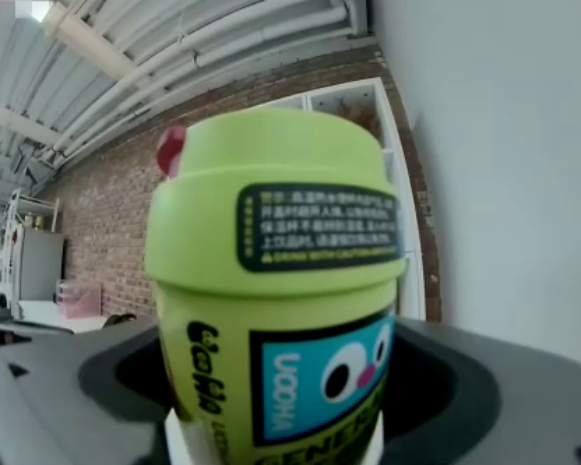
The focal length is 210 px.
Q: Estimate how far from the lens the cup at (277, 331) is. [mm] Number only.
A: 52
Q: For this image, determine the depth of pixel (113, 150). [mm] Number only.
A: 1719
Q: Camera distance of pixel (341, 109)? [mm] Number only.
A: 755
Q: Distance, pixel (341, 109) to the cup at (277, 331)? [mm] Number only.
A: 896
Q: In this photo, does pixel (123, 115) lie less than 600 millimetres from the point the shot was taken from? (yes/no)
A: No.
